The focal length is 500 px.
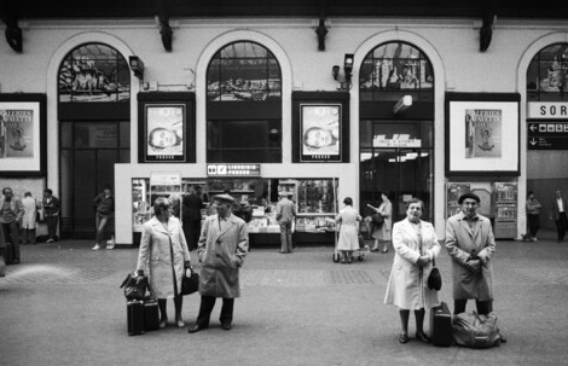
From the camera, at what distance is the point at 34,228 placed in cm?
1784

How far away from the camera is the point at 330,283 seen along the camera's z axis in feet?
33.3

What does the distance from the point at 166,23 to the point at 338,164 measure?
778 cm

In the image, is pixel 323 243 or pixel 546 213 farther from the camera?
pixel 546 213

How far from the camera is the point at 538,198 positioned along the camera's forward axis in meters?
24.0

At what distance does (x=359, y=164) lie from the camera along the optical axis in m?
17.9

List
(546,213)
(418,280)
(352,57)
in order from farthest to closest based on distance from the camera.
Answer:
(546,213), (352,57), (418,280)

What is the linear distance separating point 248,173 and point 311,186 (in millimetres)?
2100

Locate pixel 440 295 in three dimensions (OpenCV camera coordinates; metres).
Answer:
(2.76, 1.99, 8.75)

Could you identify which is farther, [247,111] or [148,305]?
[247,111]

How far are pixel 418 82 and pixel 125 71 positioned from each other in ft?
35.0

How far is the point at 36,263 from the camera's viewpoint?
13.1 m

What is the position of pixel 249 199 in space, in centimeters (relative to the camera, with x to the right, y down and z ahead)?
(-114, 57, 1686)

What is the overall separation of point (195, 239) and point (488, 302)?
10874mm

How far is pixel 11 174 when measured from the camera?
60.6 ft

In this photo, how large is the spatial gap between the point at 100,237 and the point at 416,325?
39.8ft

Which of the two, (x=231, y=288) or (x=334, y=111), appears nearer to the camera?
(x=231, y=288)

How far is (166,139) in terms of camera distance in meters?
18.0

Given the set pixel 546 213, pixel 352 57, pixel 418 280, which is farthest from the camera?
pixel 546 213

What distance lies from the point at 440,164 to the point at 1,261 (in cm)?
1377

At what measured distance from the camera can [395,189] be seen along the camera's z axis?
17.9 m

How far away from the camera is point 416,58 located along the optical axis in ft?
59.5

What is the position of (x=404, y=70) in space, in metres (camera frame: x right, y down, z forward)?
(4.37, -4.08, 18.14)
